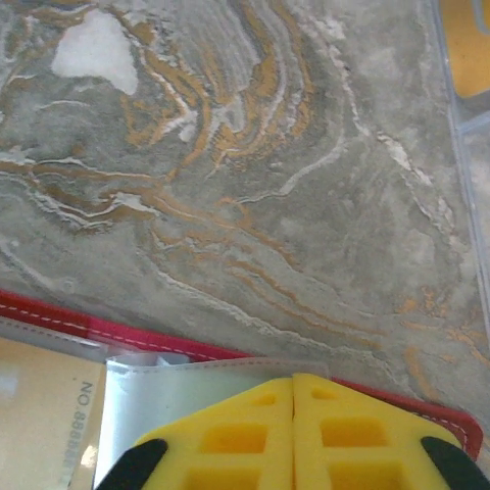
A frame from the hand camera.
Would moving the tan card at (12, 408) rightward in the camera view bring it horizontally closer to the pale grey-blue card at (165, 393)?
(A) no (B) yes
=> B
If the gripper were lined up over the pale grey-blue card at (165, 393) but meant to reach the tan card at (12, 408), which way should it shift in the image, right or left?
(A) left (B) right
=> A
